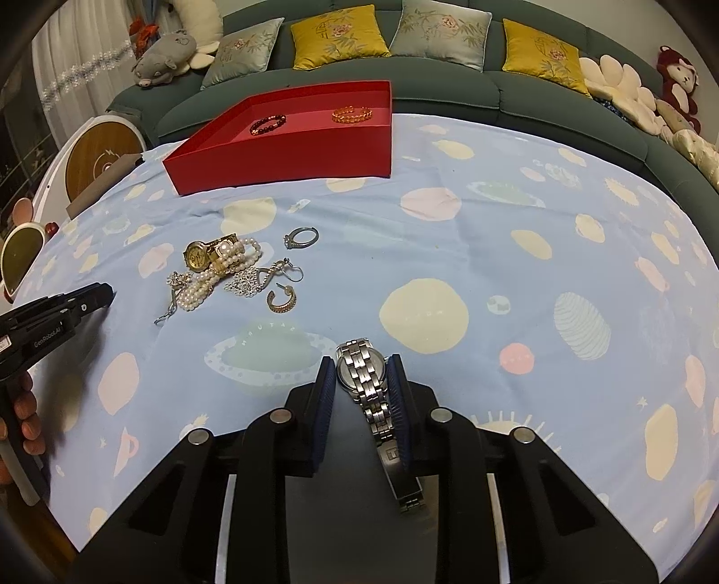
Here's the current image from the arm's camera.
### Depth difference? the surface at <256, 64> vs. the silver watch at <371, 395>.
It's 30.5 in deeper.

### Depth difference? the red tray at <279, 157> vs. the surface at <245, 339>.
It's 3.0 in deeper.

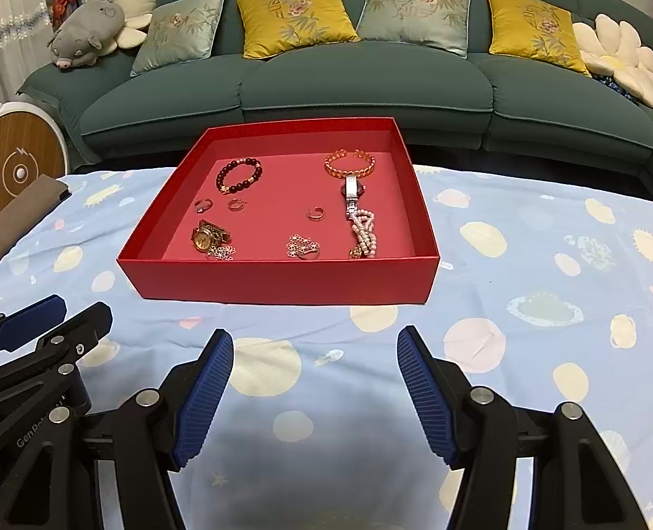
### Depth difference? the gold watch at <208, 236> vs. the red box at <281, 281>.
It's 2.3 in deeper.

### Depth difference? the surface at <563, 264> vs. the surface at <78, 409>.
It's 6.6 in deeper.

